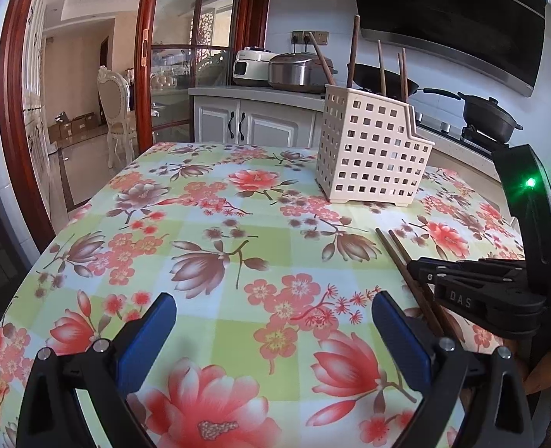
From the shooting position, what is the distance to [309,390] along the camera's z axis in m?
0.12

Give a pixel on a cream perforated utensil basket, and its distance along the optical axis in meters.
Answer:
(372, 151), 0.269 meters

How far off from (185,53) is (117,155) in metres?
1.58

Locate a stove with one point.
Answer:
(477,139)

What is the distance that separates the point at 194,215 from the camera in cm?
25.7

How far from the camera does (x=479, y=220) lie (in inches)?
13.00

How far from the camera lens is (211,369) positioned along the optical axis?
124 millimetres

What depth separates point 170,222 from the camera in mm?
244

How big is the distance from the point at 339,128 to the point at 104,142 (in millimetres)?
4021

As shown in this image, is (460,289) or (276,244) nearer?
(460,289)

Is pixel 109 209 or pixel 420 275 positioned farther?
pixel 109 209

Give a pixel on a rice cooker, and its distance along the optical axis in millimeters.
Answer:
(298, 72), 926 millimeters

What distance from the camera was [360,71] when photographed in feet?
2.38

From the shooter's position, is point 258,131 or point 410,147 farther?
point 258,131

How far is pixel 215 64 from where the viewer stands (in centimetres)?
130.3

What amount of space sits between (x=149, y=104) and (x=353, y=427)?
142.4 cm

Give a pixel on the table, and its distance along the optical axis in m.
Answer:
[205,244], 0.219 m

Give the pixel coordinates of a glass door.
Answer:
(182, 70)

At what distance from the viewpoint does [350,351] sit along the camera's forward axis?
142mm

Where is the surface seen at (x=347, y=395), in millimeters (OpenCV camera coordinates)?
(45, 105, 115)

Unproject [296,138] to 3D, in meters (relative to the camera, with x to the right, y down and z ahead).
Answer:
(0.078, -0.315, 0.844)

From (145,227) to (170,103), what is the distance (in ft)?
4.23
